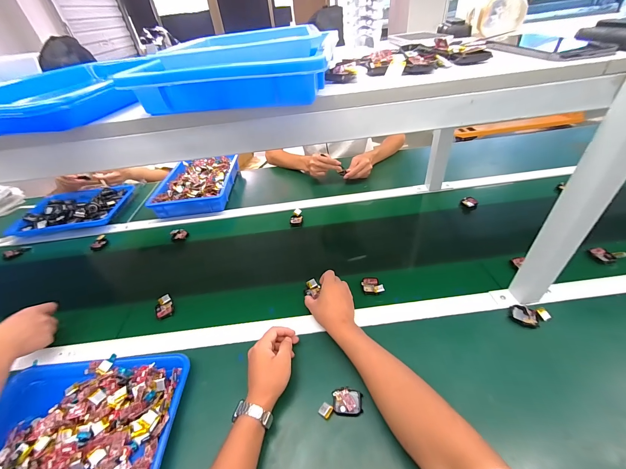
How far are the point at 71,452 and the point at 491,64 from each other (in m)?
0.770

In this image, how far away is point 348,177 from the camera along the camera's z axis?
0.927 m

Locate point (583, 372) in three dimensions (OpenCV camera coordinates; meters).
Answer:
(0.428, 0.219, 0.437)

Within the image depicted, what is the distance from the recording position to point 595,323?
1.565 feet

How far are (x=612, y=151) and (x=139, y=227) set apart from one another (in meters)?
1.066

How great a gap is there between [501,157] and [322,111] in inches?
33.23

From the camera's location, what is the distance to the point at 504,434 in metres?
0.390

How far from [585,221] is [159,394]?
70.9 centimetres

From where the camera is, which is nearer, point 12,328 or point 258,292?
point 12,328

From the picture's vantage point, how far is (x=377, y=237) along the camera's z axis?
123.1 centimetres

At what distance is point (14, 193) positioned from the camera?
1025 millimetres

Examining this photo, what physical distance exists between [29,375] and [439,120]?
2.571ft

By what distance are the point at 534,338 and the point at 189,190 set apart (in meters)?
0.934

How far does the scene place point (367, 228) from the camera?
1.238 meters

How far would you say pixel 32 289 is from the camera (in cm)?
122.9

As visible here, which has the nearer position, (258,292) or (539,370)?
(539,370)

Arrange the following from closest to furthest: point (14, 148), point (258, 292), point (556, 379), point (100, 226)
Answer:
point (14, 148) < point (556, 379) < point (258, 292) < point (100, 226)

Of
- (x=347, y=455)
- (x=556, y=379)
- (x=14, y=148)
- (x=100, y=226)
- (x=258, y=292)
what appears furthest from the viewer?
(x=100, y=226)

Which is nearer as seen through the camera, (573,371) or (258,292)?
(573,371)

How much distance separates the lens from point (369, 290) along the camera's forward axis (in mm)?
602

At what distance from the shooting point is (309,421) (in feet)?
1.400

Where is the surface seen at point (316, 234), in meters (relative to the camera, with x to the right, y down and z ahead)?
(0.018, 0.001, 1.288)

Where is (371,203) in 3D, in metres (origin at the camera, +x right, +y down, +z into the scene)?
(0.260, -0.136, 1.220)
